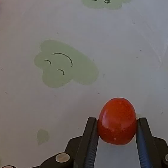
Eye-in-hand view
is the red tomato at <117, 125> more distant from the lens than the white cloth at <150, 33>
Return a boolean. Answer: false
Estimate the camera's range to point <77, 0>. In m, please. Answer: About 0.202 meters.
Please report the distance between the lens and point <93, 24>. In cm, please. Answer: Somewhere near 18.4 centimeters.
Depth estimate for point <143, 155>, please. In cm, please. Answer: Point <143, 155> sits about 8.5 centimeters away.
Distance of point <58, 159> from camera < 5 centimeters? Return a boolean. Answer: false
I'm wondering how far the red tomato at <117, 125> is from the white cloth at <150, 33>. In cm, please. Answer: It's about 10.9 centimeters.
